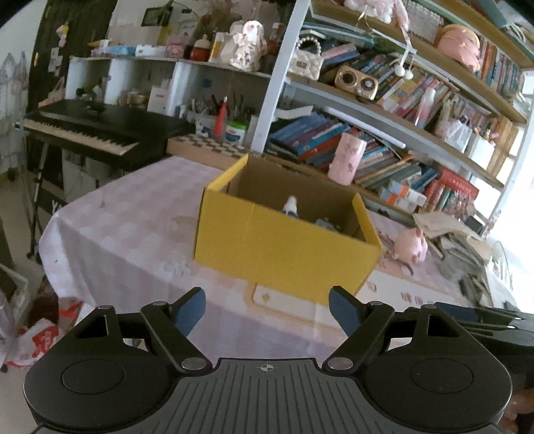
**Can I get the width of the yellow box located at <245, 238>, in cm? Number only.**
24

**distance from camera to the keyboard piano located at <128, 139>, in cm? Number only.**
66

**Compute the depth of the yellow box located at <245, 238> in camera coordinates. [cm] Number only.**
32

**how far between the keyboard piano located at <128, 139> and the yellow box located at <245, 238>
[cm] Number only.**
62

